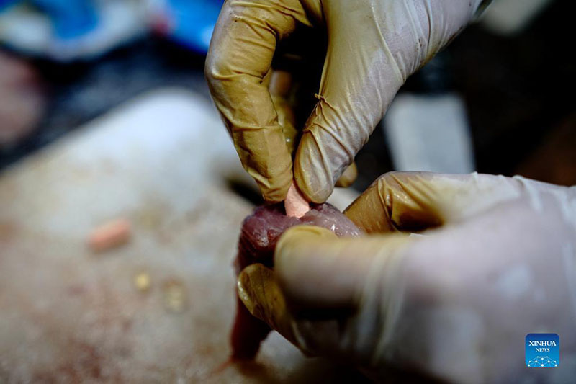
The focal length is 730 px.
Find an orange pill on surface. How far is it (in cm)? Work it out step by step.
Location: (109, 235)
Endpoints: (88, 246), (129, 225)
Apparent size = sqrt((129 - 88)^2 + (246 - 225)^2) = 46 px
Physical size: about 2.5 cm
Depth = focal length * physical size / apparent size = 730 * 2.5 / 46 = 39.7 cm
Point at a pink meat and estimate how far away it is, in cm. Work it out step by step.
Location: (263, 253)
Endpoints: (232, 356), (313, 204)
Apparent size = sqrt((313 - 232)^2 + (356 - 204)^2) = 172 px
Physical size: about 7.1 cm
Depth = focal length * physical size / apparent size = 730 * 7.1 / 172 = 30.1 cm
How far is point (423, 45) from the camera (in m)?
0.308
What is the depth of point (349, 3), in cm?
30.0
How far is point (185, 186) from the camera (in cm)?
43.1
